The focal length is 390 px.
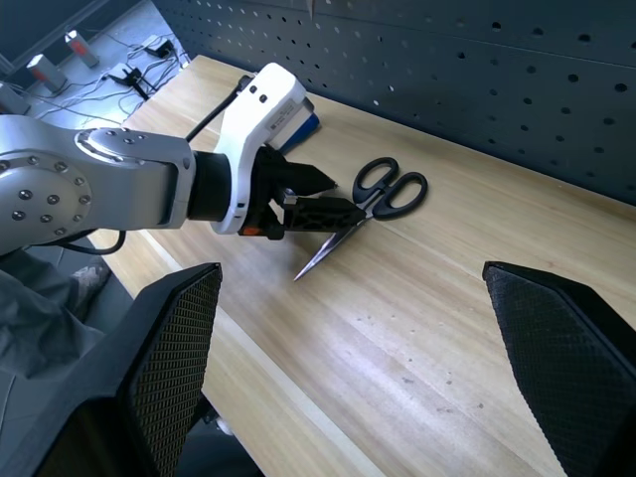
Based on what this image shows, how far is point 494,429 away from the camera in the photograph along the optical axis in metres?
0.23

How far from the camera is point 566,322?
71mm

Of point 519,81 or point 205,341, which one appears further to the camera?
point 519,81

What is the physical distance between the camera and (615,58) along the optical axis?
0.666 ft

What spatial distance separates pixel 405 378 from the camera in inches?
10.21

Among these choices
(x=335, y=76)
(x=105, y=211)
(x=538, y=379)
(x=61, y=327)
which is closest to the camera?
(x=538, y=379)

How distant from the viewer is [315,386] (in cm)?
27.7

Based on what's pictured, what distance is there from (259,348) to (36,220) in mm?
174

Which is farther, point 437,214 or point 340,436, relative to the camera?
point 437,214

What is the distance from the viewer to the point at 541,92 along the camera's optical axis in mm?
250

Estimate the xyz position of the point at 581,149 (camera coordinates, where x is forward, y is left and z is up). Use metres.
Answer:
(0.262, -0.180, 0.059)

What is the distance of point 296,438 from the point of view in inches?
10.38

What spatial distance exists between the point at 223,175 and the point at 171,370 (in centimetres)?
21.5

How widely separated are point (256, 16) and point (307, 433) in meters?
0.41

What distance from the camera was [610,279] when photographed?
0.806 feet

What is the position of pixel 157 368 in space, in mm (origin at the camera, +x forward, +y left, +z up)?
(66, 27, -22)

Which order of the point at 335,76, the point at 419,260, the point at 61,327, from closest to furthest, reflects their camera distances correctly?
1. the point at 419,260
2. the point at 335,76
3. the point at 61,327

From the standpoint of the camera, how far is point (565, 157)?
277 mm

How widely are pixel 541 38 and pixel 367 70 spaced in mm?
162

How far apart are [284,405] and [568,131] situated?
0.27m

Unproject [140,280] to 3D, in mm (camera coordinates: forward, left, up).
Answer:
(391, 173, -43)

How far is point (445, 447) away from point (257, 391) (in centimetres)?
13.4

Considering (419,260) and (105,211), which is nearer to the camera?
(105,211)
